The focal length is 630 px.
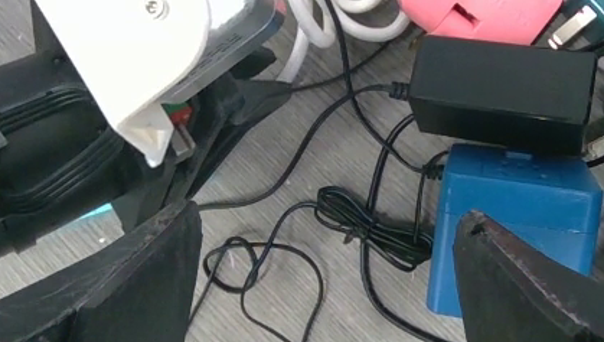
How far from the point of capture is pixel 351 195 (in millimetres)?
312

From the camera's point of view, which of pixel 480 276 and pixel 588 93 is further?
pixel 588 93

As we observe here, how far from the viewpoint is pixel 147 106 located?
14.6cm

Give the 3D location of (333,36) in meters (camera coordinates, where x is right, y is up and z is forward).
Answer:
(0.016, 0.064, 0.296)

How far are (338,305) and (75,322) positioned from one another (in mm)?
242

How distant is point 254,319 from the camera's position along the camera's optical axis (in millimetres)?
327

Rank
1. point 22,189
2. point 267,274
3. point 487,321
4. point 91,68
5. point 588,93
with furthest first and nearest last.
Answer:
point 267,274 > point 588,93 > point 22,189 > point 91,68 > point 487,321

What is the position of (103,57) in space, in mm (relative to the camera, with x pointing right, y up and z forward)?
(-43, 25, 137)

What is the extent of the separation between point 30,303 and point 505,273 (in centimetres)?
7.4

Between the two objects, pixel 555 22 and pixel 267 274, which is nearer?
pixel 555 22

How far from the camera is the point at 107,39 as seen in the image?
13.6cm

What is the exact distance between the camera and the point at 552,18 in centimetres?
27.1

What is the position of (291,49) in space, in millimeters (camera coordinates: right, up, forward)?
(-5, 62, 318)

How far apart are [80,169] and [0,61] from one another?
20.9 cm

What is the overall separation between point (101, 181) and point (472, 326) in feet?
0.417

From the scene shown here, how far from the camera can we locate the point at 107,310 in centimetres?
9.3

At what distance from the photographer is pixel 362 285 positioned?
12.14 inches

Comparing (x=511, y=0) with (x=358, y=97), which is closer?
(x=511, y=0)

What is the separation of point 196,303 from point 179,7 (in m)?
0.230

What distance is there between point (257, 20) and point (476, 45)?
12.8cm

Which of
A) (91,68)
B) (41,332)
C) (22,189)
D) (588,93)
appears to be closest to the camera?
(41,332)

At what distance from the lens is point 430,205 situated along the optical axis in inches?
11.85

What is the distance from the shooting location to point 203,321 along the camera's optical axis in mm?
336
